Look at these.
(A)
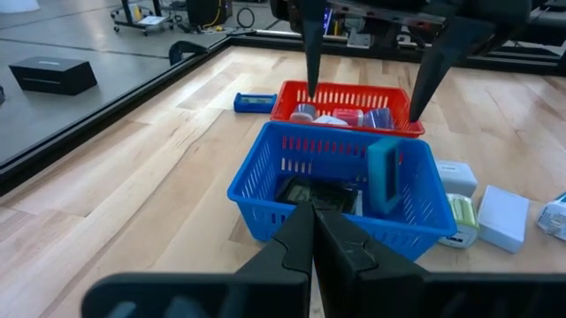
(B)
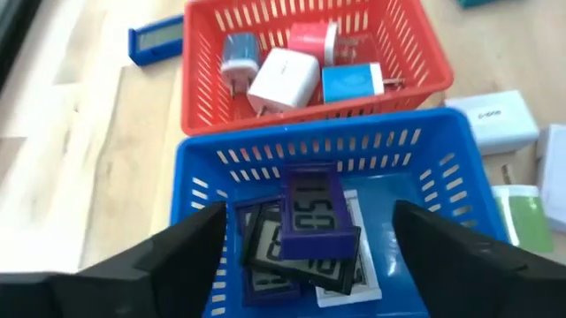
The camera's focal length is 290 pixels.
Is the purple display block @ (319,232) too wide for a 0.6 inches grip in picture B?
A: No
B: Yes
B
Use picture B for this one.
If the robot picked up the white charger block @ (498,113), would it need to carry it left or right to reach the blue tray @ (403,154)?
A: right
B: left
B
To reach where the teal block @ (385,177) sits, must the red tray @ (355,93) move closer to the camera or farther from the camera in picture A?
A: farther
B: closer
B
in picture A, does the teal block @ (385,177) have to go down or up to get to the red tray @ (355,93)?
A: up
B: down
A
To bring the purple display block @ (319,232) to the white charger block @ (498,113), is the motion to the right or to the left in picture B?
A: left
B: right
B
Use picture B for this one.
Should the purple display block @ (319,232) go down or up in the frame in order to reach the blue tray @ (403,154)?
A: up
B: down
A
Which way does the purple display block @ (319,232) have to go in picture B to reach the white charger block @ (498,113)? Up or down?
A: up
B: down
A
